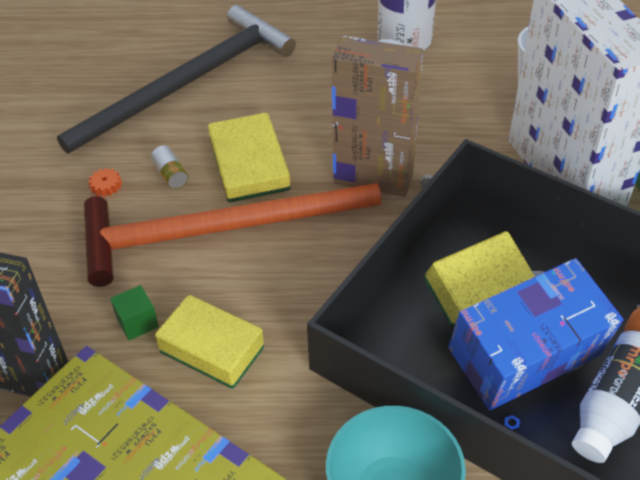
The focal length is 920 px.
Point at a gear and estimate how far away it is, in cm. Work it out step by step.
Location: (105, 182)
Edges: (89, 185), (120, 179)
Size in the image = √((120 − 89)² + (185 − 179)²) = 32 px
Physical size ≈ 3.5 cm
Distance = focal length × physical size ÷ size in the image = 920 × 3.5 ÷ 32 = 100.6 cm
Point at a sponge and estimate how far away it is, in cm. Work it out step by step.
Location: (210, 341)
Edges: (167, 319), (252, 361)
Size in the image = √((252 − 167)² + (361 − 319)²) = 95 px
Physical size ≈ 9.4 cm
Distance = focal length × physical size ÷ size in the image = 920 × 9.4 ÷ 95 = 91.0 cm
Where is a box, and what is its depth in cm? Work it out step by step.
Location: (375, 113)
Edges: (332, 113), (416, 119)
Size in the image = √((416 − 332)² + (119 − 113)²) = 84 px
Physical size ≈ 9.1 cm
Distance = focal length × physical size ÷ size in the image = 920 × 9.1 ÷ 84 = 99.7 cm
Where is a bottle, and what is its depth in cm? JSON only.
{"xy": [611, 401], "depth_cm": 77.3}
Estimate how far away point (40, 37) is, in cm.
126.5
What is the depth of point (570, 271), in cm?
83.2
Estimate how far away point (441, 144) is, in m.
1.105
